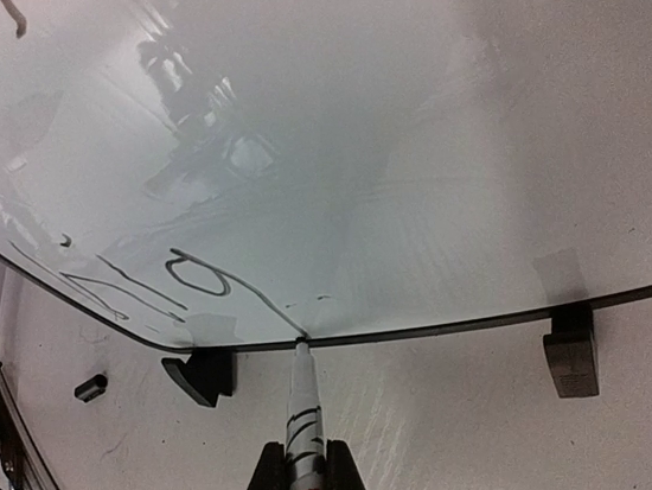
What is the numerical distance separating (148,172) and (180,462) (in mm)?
187

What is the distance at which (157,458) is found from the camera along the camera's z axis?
8.35 inches

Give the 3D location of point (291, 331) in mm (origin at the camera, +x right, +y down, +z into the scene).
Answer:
(-12, 31, 144)

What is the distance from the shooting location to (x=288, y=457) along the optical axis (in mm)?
88

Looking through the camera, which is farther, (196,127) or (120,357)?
(120,357)

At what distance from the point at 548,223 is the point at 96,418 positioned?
320 mm

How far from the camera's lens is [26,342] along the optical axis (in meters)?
0.39

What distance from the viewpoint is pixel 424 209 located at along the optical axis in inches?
3.25

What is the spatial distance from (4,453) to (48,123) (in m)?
0.51

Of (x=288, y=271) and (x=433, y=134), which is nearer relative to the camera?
(x=433, y=134)

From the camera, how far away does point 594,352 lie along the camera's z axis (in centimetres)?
8.8

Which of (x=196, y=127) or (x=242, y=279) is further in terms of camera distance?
(x=242, y=279)

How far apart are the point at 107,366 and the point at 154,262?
0.652ft

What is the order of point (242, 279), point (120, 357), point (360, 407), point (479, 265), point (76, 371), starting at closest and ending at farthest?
point (479, 265)
point (242, 279)
point (360, 407)
point (120, 357)
point (76, 371)

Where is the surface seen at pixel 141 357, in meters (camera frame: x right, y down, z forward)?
(-0.118, 0.073, 0.237)

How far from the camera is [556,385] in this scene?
0.10m

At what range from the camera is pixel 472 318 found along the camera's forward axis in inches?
4.67

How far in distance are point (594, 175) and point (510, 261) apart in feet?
0.11

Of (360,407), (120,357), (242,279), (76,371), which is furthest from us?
(76,371)

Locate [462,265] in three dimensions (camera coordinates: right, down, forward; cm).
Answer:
(3.4, 0.5, 9.6)

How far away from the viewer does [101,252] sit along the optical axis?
116mm

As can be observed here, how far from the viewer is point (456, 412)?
12.9 centimetres

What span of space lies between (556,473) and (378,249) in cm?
9.7
